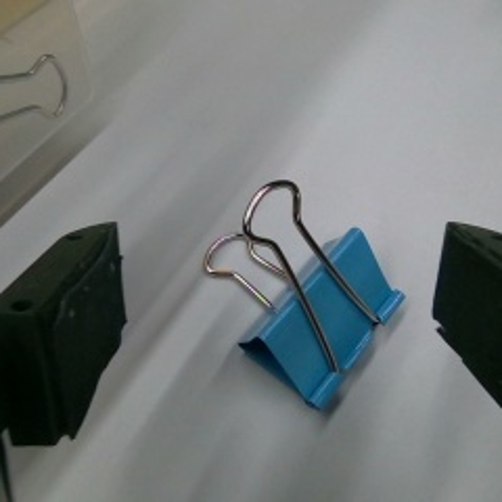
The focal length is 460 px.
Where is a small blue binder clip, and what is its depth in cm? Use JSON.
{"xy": [308, 344], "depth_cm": 11.4}
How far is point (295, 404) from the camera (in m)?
0.121
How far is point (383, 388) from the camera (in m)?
0.123
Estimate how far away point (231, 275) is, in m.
0.138
